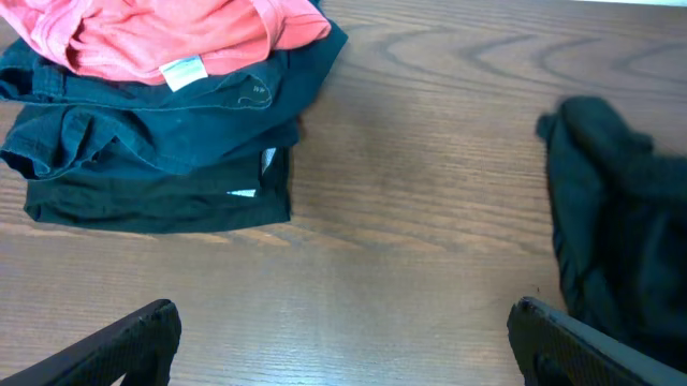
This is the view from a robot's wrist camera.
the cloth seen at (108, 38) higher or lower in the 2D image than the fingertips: higher
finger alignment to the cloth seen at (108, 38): left: 19.5 cm; up: 6.2 cm
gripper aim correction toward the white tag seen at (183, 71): left: 13.4 cm; up: 3.7 cm
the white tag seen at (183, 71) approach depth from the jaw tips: 22.9 cm
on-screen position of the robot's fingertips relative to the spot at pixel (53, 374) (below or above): above
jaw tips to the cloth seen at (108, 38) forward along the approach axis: 23.9 cm
